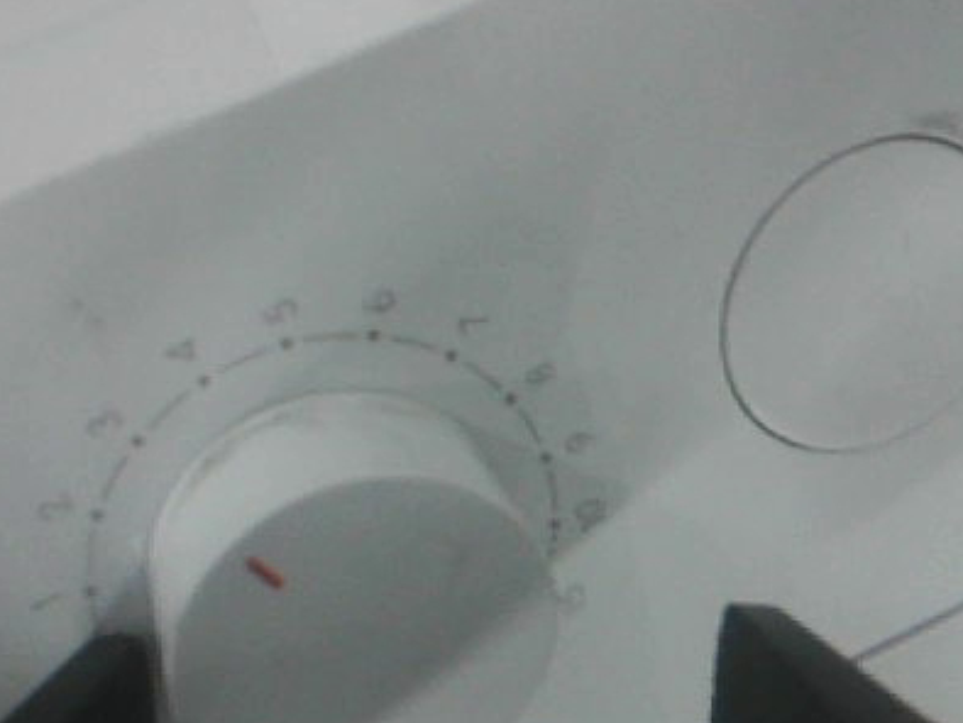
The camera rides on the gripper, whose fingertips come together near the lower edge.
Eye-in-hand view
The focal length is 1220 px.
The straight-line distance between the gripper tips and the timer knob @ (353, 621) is 1.8 cm.
